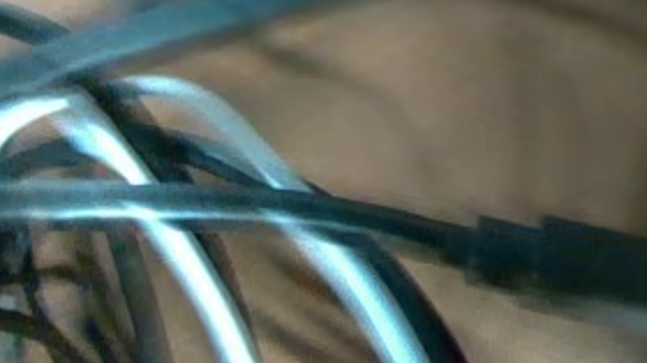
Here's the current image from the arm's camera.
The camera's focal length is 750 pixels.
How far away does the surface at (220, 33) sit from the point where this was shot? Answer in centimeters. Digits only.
22.3
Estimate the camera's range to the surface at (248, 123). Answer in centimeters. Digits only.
21.2
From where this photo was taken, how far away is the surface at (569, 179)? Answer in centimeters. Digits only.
15.5
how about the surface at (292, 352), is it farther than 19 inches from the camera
No.
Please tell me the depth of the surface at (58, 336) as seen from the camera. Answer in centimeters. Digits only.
24.3
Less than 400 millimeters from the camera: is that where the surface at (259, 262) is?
Yes.
